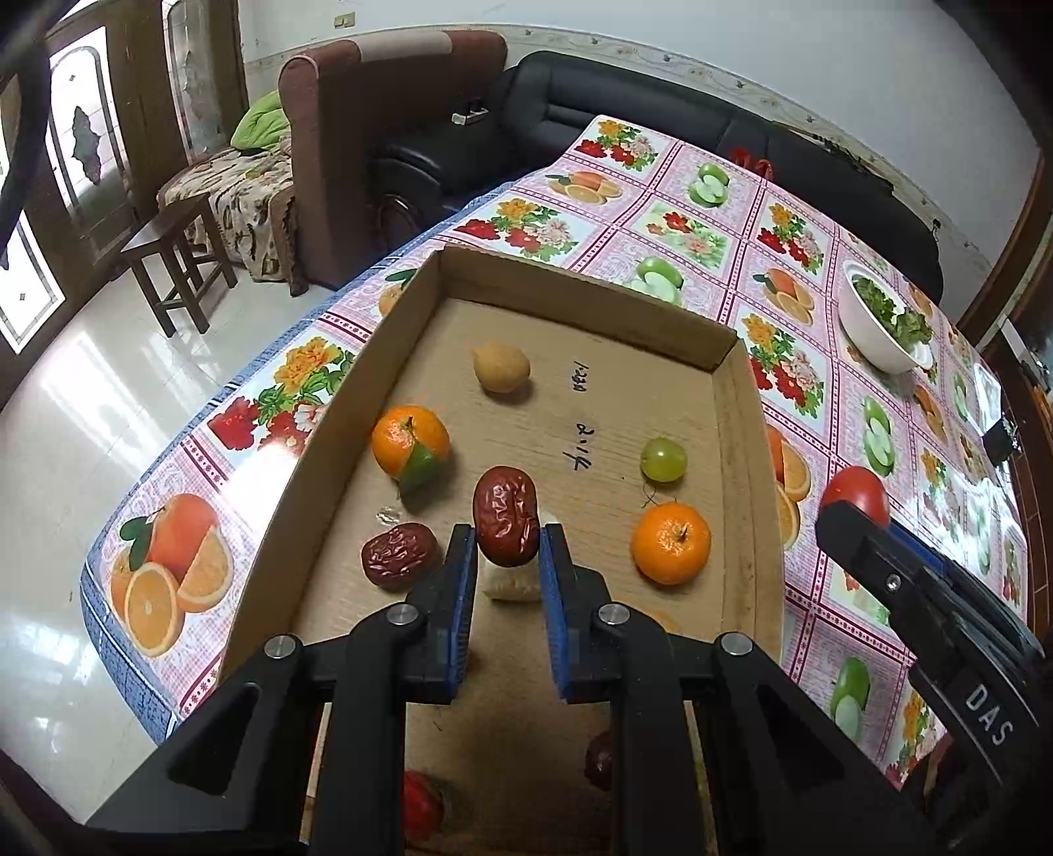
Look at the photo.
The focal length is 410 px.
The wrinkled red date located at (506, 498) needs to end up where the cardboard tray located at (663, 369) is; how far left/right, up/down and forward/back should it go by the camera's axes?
102 mm right; 60 mm up; 128 mm forward.

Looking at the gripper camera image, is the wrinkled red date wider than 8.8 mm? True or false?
True.

